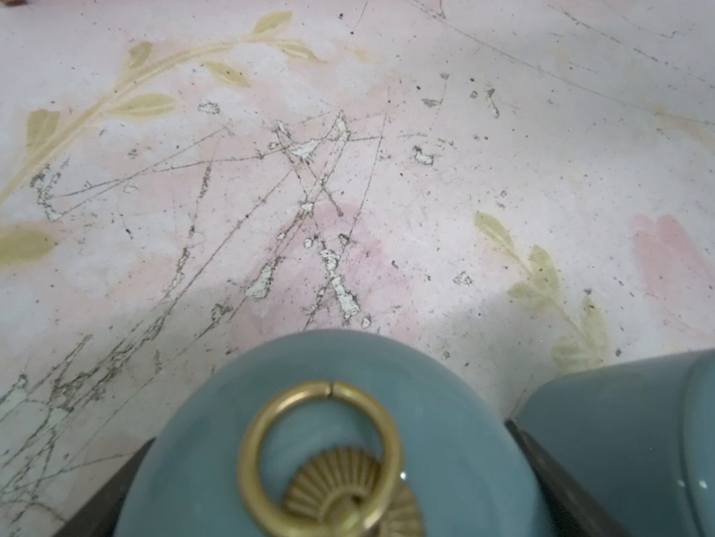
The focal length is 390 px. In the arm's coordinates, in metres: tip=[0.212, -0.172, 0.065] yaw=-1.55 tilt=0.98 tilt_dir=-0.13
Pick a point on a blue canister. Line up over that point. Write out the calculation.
Blue canister: pixel (263, 506)
Spot straight below the gripper: (336, 458)
Offset right in the picture ≈ -0.019 m
Offset up in the picture ≈ -0.006 m
Picture right, in the arm's axes = (cos(yaw), sin(yaw)) = (cos(-1.55), sin(-1.55)) = (0.021, -1.000)
Picture up, in the arm's axes = (-sin(yaw), cos(yaw)) = (1.000, 0.021)
Move = offset right * picture right + offset up * picture up = -0.019 * (0.021, -1.000) + (-0.006) * (1.000, 0.021) = (-0.006, 0.019) m
Target = tip + move = (0.212, -0.172) + (-0.006, 0.019) = (0.206, -0.153) m
Distance to move = sqrt((-0.006)^2 + 0.019^2) = 0.01992 m
Lined up before moving (within 0.02 m)? 0.01992 < 0.02, so yes
